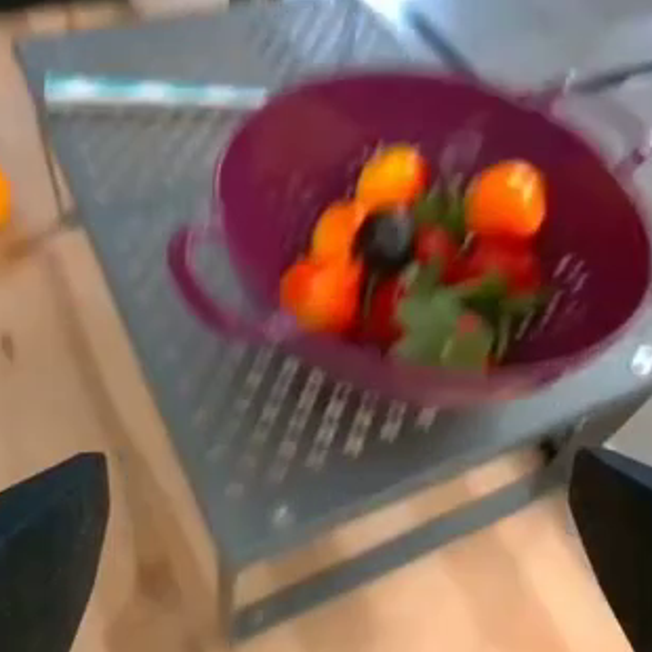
how far away is the purple colander located at 303,144 from the small round orange fruit located at 503,198
=> 3.2 in
Does the small round orange fruit located at 503,198 surpass 2 in in width? (yes/no)
=> no
What's the camera depth reading for the purple colander?
=> 10.8 in
